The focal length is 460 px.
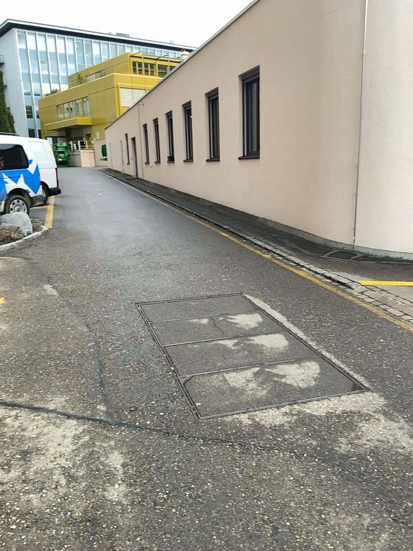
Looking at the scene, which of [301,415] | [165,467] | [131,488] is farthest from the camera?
[301,415]

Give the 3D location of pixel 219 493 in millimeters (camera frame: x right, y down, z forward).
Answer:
(64, 1029, 2113)

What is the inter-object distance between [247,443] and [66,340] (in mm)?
1963

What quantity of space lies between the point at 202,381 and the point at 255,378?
1.24 feet

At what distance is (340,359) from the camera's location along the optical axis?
3514 mm

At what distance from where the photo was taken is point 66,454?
238 cm

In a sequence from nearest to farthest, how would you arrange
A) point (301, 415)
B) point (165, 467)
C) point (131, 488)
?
1. point (131, 488)
2. point (165, 467)
3. point (301, 415)

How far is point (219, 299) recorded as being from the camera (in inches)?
193

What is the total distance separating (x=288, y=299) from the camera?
16.1 feet

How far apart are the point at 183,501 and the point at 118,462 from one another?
1.40ft

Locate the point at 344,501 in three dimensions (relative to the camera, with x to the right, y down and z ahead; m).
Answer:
(0.63, 1.05, 2.07)

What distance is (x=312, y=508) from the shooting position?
2033 mm

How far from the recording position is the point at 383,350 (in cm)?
366

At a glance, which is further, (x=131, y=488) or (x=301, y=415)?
(x=301, y=415)

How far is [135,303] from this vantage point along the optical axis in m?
4.76

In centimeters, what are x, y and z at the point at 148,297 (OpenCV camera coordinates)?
(-62, 30, 496)

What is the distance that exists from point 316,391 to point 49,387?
1.78 meters

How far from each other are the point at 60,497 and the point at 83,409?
765 mm

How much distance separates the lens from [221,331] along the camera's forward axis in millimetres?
4059

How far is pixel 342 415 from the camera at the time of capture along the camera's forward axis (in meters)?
2.76

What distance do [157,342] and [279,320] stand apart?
121 cm
